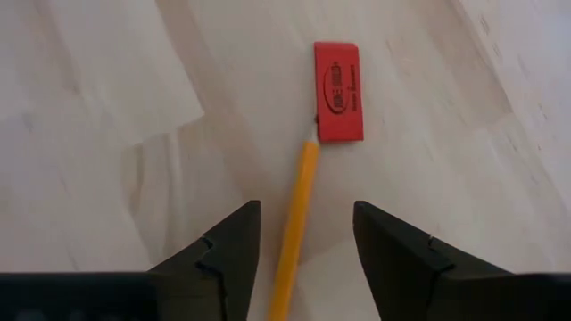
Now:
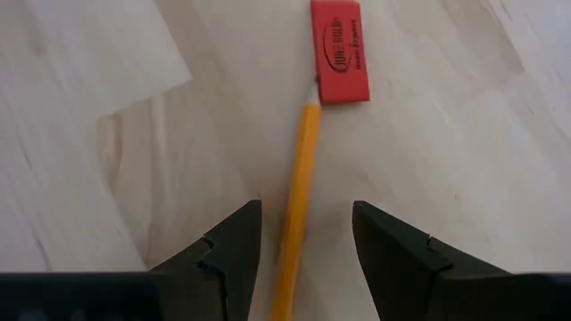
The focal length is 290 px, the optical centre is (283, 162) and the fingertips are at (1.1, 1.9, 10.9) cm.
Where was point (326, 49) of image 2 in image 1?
[325, 92]
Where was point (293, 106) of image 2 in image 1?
[293, 142]
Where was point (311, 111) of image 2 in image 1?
[310, 146]
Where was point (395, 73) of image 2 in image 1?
[389, 114]
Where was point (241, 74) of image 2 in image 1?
[248, 111]
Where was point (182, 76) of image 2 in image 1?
[196, 112]
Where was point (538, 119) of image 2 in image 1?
[521, 157]
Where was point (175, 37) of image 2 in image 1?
[190, 76]
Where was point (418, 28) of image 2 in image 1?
[415, 71]
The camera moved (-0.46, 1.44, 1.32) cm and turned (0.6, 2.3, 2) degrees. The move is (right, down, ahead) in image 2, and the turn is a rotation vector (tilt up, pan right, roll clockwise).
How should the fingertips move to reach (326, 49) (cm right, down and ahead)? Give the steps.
Same point in image 1: (325, 92)
Lens distortion: small
Without the rotation = (325, 92) rotated by (-0.6, -2.3, -2) degrees = (311, 94)
Parallax in y = 94 - 49 = 45 px
Pixels from centre = 94 - 162 = -68 px
Depth = (focal length * move down - pixels from centre * move ahead) / parallax = (290 * 1.44 - (-68) * 1.32) / 45 = (417.6 - (-89.76)) / 45 = 507.36 / 45 = 11.3 cm
Right of the camera = (x - centre x) * depth / focal length = (326 - 283) * 11.3 / 290 = 1.7 cm
Down from the camera = (y - centre y) * depth / focal length = (49 - 162) * 11.3 / 290 = -4.4 cm
Offset = (right, down, depth) - fingertips = (1.7, -4.4, 11.3) - (1.1, 1.9, 10.9) = (0.6, -6.3, 0.4) cm
Would closing now pinch that exact spot? no
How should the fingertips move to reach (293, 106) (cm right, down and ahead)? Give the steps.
Same point in image 1: (293, 142)
Lens distortion: small
Without the rotation = (293, 142) rotated by (-0.6, -2.3, -2) degrees = (281, 145)
Parallax in y = 145 - 106 = 39 px
Pixels from centre = 145 - 162 = -17 px
Depth = (focal length * move down - pixels from centre * move ahead) / parallax = (290 * 1.44 - (-17) * 1.32) / 39 = (417.6 - (-22.44)) / 39 = 440.04 / 39 = 11.3 cm
Right of the camera = (x - centre x) * depth / focal length = (293 - 283) * 11.3 / 290 = 0.4 cm
Down from the camera = (y - centre y) * depth / focal length = (106 - 162) * 11.3 / 290 = -2.2 cm
Offset = (right, down, depth) - fingertips = (0.4, -2.2, 11.3) - (1.1, 1.9, 10.9) = (-0.7, -4.1, 0.4) cm
Would closing now pinch that exact spot? no
